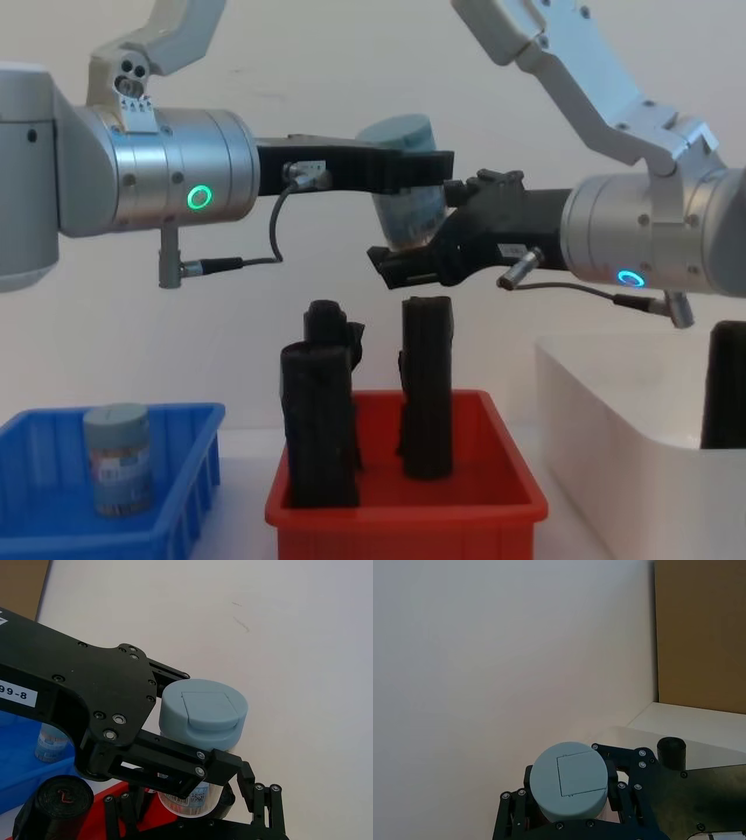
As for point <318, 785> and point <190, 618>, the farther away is point <190, 618>.
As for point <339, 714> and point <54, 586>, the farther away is point <54, 586>.
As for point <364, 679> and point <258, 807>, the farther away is point <364, 679>.
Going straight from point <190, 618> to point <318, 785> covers 14.3 inches.
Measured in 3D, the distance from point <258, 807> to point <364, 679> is 11.4 inches.
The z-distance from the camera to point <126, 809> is 5.0 inches.
